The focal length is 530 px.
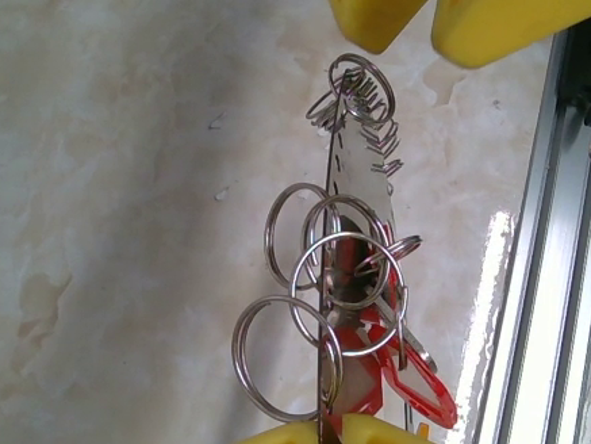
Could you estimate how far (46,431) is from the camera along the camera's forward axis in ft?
1.01

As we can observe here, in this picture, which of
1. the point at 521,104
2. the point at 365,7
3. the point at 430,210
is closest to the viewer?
the point at 365,7

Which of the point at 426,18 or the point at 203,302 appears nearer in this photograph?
the point at 203,302

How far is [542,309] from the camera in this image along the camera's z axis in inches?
13.17

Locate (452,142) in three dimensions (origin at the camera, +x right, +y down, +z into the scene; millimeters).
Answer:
(110, -55, 369)

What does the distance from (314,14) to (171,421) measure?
0.30m

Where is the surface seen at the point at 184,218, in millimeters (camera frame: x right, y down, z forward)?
(-71, -2, 348)

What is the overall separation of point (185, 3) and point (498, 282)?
29.6cm

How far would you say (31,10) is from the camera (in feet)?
1.29

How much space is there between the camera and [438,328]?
0.33 m

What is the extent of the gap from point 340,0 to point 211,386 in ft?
0.78

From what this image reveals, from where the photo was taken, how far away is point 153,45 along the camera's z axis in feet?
1.27

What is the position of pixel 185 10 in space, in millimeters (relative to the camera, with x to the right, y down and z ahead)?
(-79, -153, 397)

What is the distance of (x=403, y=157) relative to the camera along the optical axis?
36.5 cm

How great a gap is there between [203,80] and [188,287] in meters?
0.15

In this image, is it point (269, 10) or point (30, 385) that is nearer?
point (30, 385)

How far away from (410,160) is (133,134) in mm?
188

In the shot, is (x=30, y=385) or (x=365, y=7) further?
(x=30, y=385)

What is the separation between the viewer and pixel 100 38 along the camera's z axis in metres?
0.39

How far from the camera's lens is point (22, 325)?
325 millimetres

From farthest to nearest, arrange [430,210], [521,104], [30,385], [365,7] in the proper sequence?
[521,104], [430,210], [30,385], [365,7]

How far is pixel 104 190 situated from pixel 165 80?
8.8cm

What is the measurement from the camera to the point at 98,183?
13.95 inches
